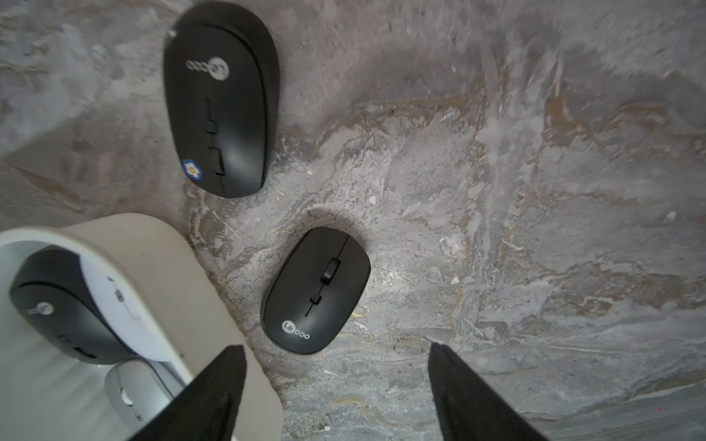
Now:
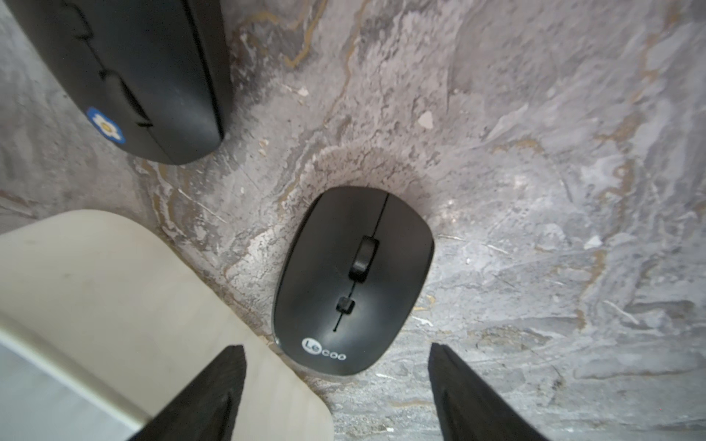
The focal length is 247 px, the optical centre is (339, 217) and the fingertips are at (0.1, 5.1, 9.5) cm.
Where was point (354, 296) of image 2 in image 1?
[321, 293]
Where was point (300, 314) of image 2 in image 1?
[284, 302]
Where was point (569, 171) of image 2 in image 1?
[440, 238]
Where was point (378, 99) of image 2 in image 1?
[349, 184]
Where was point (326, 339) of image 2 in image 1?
[299, 321]
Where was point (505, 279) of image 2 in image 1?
[411, 299]
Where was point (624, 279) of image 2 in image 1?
[472, 305]
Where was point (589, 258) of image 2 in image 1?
[454, 289]
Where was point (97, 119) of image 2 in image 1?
[189, 164]
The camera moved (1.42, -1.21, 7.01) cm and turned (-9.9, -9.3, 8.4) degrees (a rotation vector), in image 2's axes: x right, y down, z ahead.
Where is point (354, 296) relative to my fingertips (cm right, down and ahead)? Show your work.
Match in image 1: (321, 293)
Lens distortion: small
With the camera's turn undone = (321, 293) rotated by (9.9, 9.3, -8.4) degrees = (369, 247)
Shift in y = 247 - 296 = -49 px
Pixels from centre = 247 - 217 = 30 px
Depth = (focal length · move down - pixels from centre · move ahead) / shift = (247 · (-1.21) - 30 · 7.01) / (-49) = (-298.87 - 210.3) / (-49) = -509.17 / (-49) = 10.4 cm
Right of the camera ≈ 0.7 cm
Down from the camera ≈ 3.1 cm
Offset = (right, down, depth) - fingertips = (0.7, 3.1, 10.4) - (0.1, 5.1, 9.5) = (0.6, -2.0, 0.9) cm
Is that point where the fingertips would close? no
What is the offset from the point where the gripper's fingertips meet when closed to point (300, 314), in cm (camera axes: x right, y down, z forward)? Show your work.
Match in image 1: (284, 302)
Lens distortion: small
With the camera's turn undone = (284, 302) rotated by (9.9, 9.3, -8.4) degrees = (335, 259)
Shift in y = 259 - 314 = -55 px
Pixels from centre = 259 - 217 = 42 px
Depth = (focal length · move down - pixels from centre · move ahead) / shift = (247 · (-1.21) - 42 · 7.01) / (-55) = (-298.87 - 294.42) / (-55) = -593.29 / (-55) = 10.8 cm
Right of the camera ≈ -1.7 cm
Down from the camera ≈ 3.9 cm
Offset = (right, down, depth) - fingertips = (-1.7, 3.9, 10.8) - (0.1, 5.1, 9.5) = (-1.8, -1.2, 1.3) cm
Is that point where the fingertips would close? no
